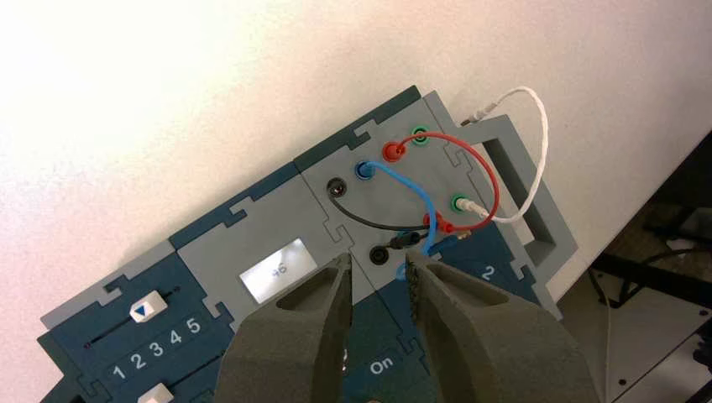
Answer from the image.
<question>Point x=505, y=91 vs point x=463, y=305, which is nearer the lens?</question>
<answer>point x=463, y=305</answer>
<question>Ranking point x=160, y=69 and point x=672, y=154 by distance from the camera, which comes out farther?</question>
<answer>point x=672, y=154</answer>
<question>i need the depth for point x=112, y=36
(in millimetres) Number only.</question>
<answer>311</answer>
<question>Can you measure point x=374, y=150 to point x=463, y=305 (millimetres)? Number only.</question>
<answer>175</answer>
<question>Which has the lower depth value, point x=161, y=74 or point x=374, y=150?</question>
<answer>point x=374, y=150</answer>
